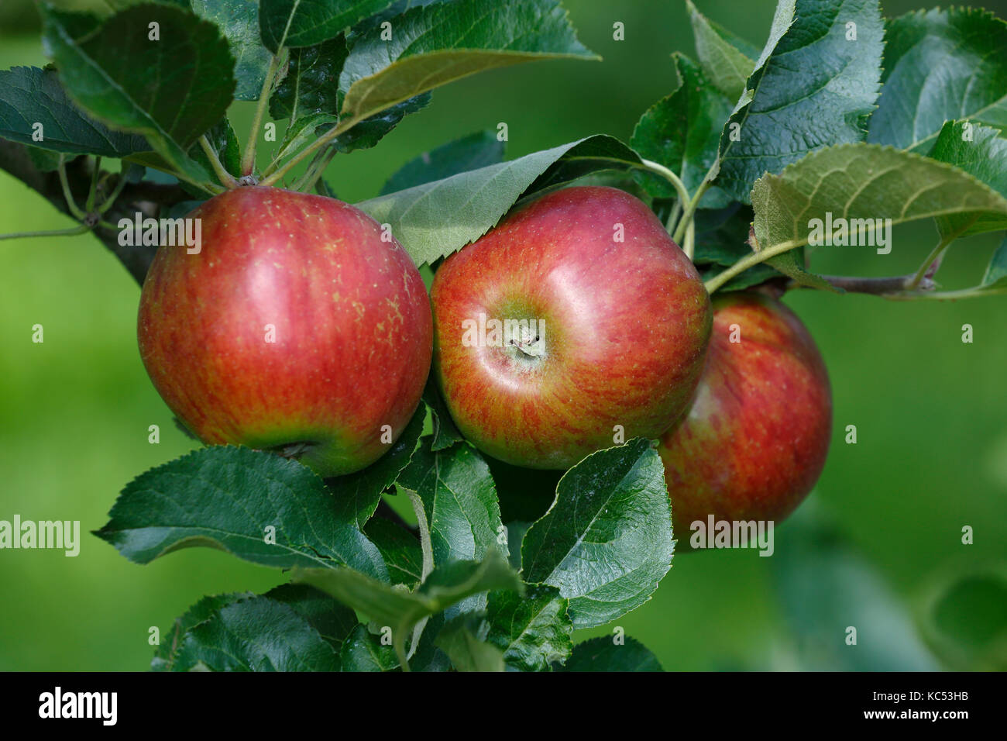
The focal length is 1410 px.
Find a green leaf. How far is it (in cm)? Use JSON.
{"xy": [238, 512], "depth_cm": 34.5}
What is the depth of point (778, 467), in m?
0.425
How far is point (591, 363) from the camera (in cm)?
36.9
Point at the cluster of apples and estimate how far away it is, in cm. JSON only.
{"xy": [520, 388], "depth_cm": 37.6}
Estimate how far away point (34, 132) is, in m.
0.357
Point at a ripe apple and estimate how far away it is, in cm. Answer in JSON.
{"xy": [288, 329], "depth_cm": 33.9}
